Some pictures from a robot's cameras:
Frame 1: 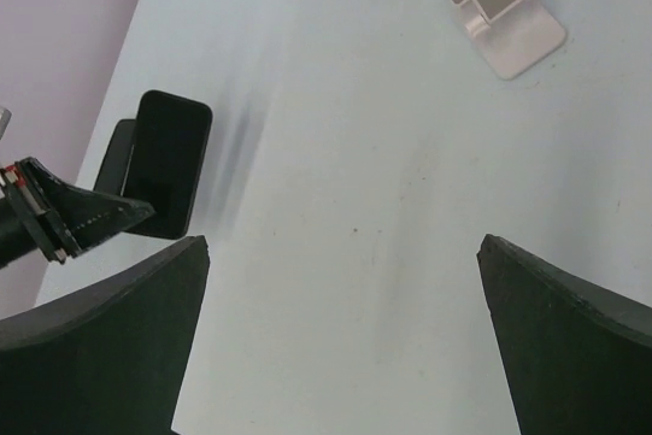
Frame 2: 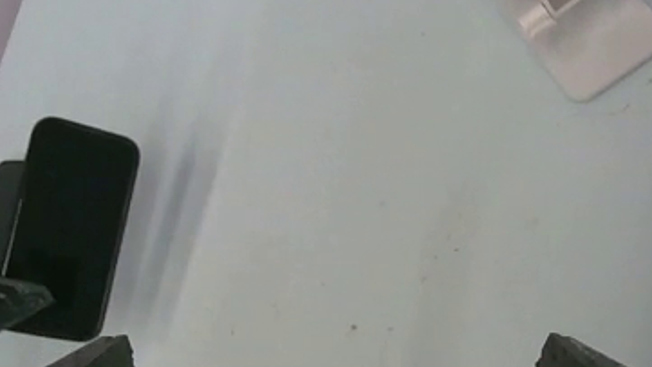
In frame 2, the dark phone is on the left.
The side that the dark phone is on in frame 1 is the left.
